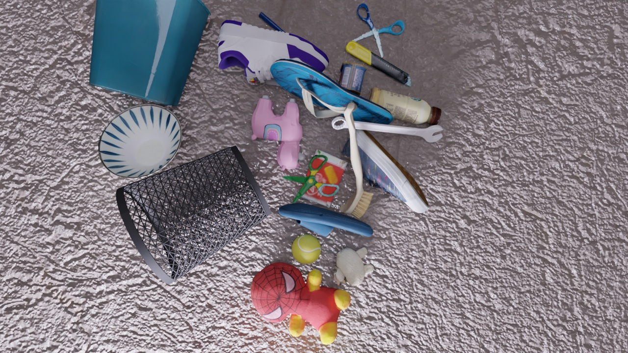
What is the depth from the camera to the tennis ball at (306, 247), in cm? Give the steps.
Edge pixels: (306, 234), (306, 264)
Actual size across the line of sight ≈ 6.6 cm
Size in pixels = 264 − 234 = 30 px
Focal length ≈ 450 px
Distance from the camera = focal length × actual size ÷ size in pixels = 450 × 6.6 ÷ 30 = 99.0 cm
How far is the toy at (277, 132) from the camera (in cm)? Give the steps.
Edge pixels: (291, 98), (291, 169)
Actual size across the line of sight ≈ 15.6 cm
Size in pixels = 169 − 98 = 71 px
Distance from the camera = focal length × actual size ÷ size in pixels = 450 × 15.6 ÷ 71 = 98.9 cm
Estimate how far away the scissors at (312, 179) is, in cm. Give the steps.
Edge pixels: (292, 202), (338, 185)
Actual size across the line of sight ≈ 10.7 cm
Size in pixels = √((338 − 292)² + (202 − 185)²) = 49 px
Distance from the camera = focal length × actual size ÷ size in pixels = 450 × 10.7 ÷ 49 = 98.3 cm
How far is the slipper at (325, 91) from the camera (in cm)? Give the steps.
Edge pixels: (272, 65), (389, 124)
Actual size across the line of sight ≈ 27.8 cm
Size in pixels = √((389 − 272)² + (124 − 65)²) = 131 px
Distance from the camera = focal length × actual size ÷ size in pixels = 450 × 27.8 ÷ 131 = 95.5 cm
